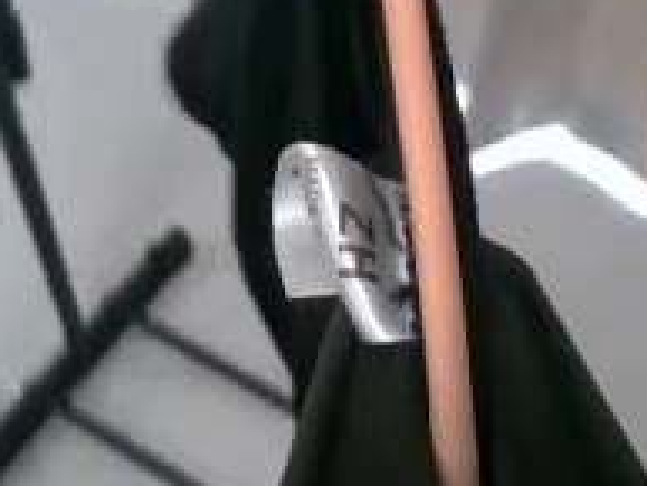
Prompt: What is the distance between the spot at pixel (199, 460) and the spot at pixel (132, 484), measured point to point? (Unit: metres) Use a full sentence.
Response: In the real scene, the spot at pixel (199, 460) and the spot at pixel (132, 484) are separated by 0.08 m, point to point.

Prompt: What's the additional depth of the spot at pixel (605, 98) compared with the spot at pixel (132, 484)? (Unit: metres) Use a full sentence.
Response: The extra depth of the spot at pixel (605, 98) over the spot at pixel (132, 484) is 0.20 m.

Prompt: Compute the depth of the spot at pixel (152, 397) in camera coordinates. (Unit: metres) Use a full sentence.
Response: The estimated depth of the spot at pixel (152, 397) from the camera is 1.23 m.

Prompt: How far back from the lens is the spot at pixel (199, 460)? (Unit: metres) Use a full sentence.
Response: From the lens, the spot at pixel (199, 460) is about 1.19 m away.

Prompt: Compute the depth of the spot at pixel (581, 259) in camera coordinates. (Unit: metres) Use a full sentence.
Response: The spot at pixel (581, 259) sits 1.35 m from the camera.

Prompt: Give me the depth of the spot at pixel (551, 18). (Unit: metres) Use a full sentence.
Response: The distance between the camera and the spot at pixel (551, 18) comes out to 1.31 m.

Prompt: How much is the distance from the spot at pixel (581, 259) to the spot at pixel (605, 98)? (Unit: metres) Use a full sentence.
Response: From the spot at pixel (581, 259) to the spot at pixel (605, 98) it is 0.21 m.

